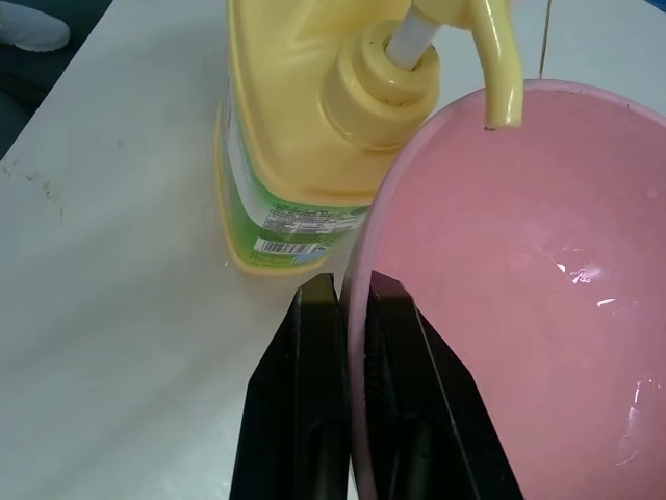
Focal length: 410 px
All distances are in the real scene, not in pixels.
distance from point (480, 318) to point (546, 438) is roughly 4.7 cm
The range from the camera to point (540, 229) is 13.9 cm.
As the crow flies, point (540, 229) to point (412, 90) is 6.8 cm.
Point (58, 229) and point (411, 144) are 22.3 cm apart.
The difference in camera distance, point (546, 438) minus point (412, 90), is 2.8 cm.
